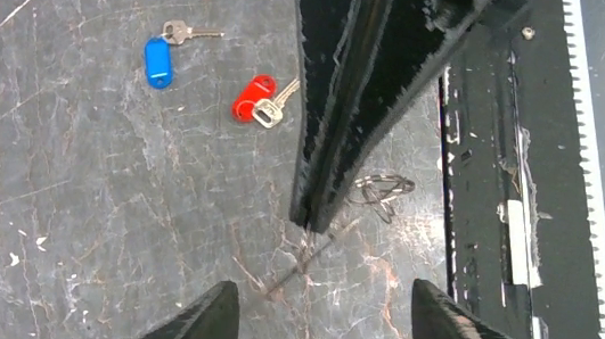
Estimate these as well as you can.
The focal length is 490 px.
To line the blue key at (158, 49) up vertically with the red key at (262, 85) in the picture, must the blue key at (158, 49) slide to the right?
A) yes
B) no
A
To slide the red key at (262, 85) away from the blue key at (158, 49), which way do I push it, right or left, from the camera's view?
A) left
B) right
B
